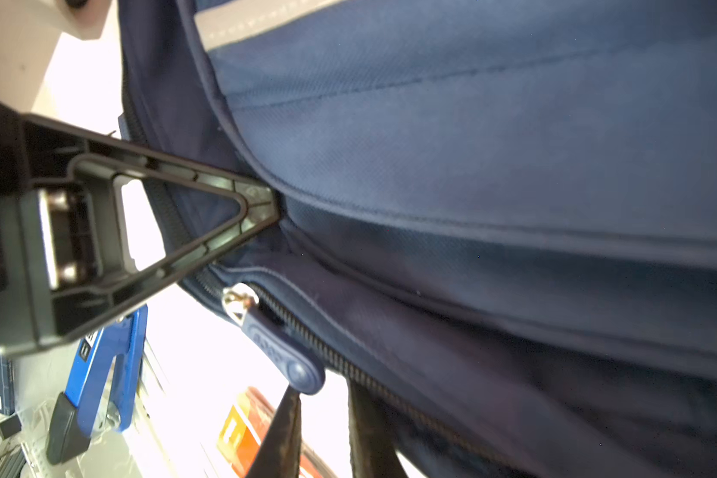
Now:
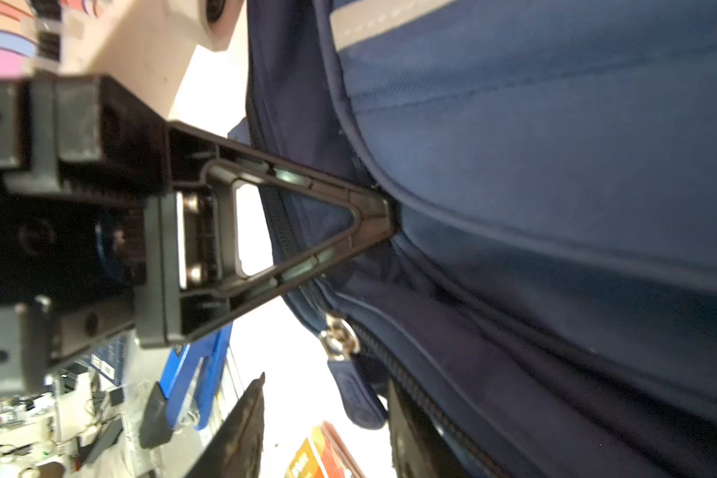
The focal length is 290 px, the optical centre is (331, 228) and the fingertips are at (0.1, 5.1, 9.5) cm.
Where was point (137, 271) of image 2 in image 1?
out of view
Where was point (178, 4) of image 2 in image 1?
out of view
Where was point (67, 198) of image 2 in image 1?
out of view
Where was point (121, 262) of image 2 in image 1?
out of view
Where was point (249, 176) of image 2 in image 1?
[131, 171]
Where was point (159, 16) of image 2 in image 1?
out of view
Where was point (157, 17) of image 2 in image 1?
out of view
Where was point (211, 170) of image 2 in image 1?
[80, 165]
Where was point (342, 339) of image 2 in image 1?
[241, 299]
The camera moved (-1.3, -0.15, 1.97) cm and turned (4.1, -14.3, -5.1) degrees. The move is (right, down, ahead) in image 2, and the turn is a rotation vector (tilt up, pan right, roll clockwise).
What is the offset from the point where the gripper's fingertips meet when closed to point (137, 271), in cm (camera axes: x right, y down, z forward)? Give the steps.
Match in image 1: out of view, so can't triangulate
Estimated depth: about 10.3 cm
Right of the camera = (x - centre x) * depth / focal length = (137 - 331) * 10.3 / 290 = -6.9 cm
Down from the camera = (y - centre y) * depth / focal length = (271 - 228) * 10.3 / 290 = 1.5 cm
Offset = (right, down, depth) - fingertips = (-6.9, 1.5, 10.3) - (0.1, 5.1, 9.5) = (-7.0, -3.6, 0.8) cm
If I closed now, would that point be between the fingertips? no
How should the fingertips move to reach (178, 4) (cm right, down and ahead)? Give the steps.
Match in image 1: out of view, so can't triangulate
Estimated depth: about 11.8 cm
Right of the camera: about -6.2 cm
Down from the camera: about -8.5 cm
Offset = (right, down, depth) - fingertips = (-6.2, -8.5, 11.8) - (0.1, 5.1, 9.5) = (-6.3, -13.6, 2.3) cm
If I closed now, would that point be between the fingertips? no
